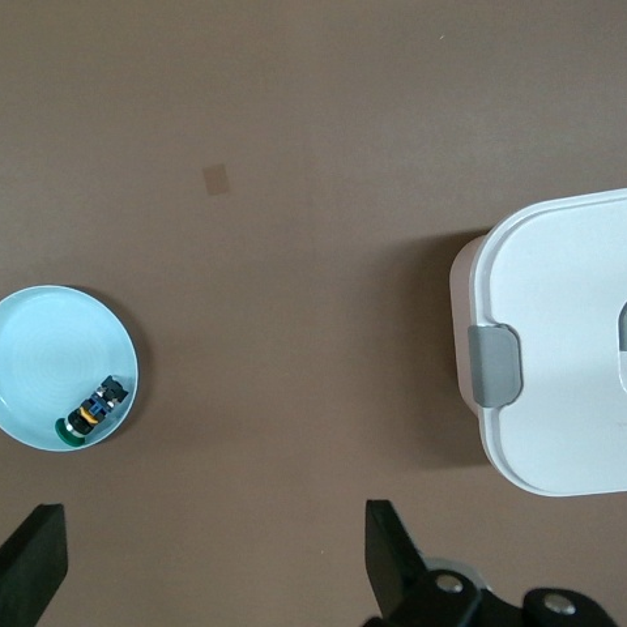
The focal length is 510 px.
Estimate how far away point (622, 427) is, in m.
0.39
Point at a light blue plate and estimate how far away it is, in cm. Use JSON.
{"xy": [37, 366], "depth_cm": 56.5}
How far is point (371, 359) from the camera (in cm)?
54.6
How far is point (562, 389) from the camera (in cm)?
38.6
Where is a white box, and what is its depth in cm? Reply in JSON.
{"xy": [572, 380], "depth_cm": 38.5}
